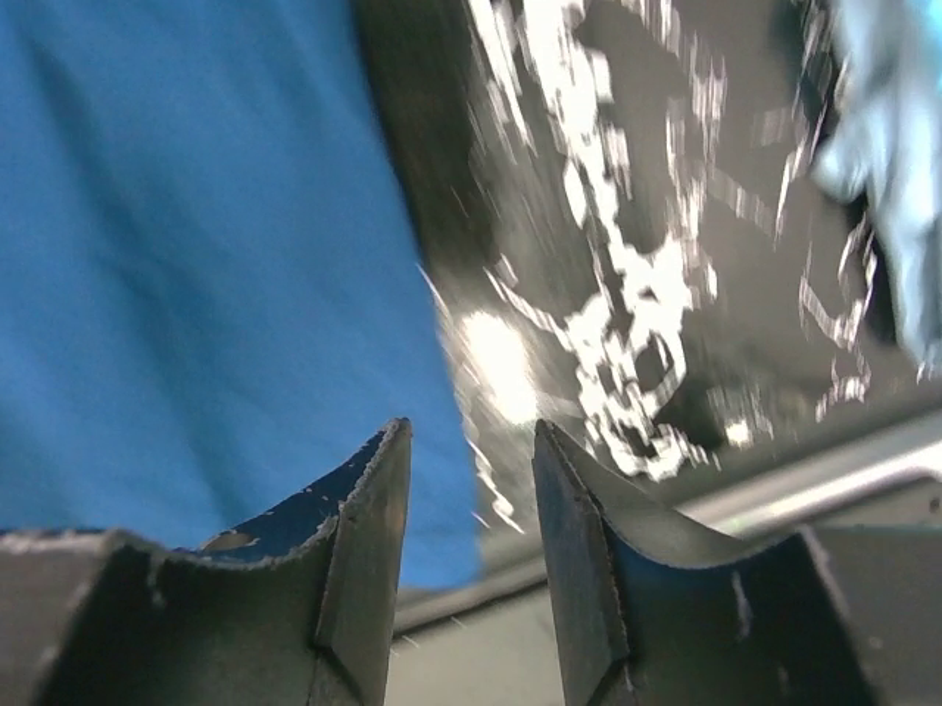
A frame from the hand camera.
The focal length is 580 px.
<question>what sideways move puts the gripper in line with the blue cloth at (217, 316) in centimeters? Return JSON. Count right as positive.</question>
<answer>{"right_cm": -9.7}</answer>
<question>How far in front of the end effector tip, along its axis, is the blue cloth at (217, 316) in centimeters? Return JSON.</question>
<answer>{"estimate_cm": 7.3}</answer>
